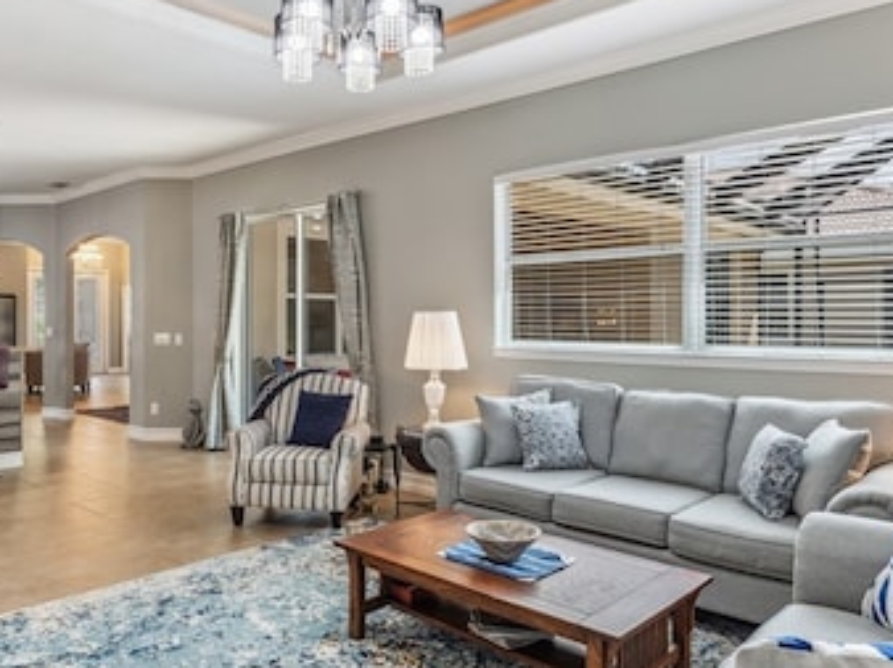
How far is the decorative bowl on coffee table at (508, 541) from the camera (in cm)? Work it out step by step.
Endpoints: (465, 534), (541, 534)
Real size: about 27.6 cm
Apparent size = 541 - 465 = 76 px
Focal length: about 770 px
Depth = focal length * real size / apparent size = 770 * 27.6 / 76 = 279.6 cm
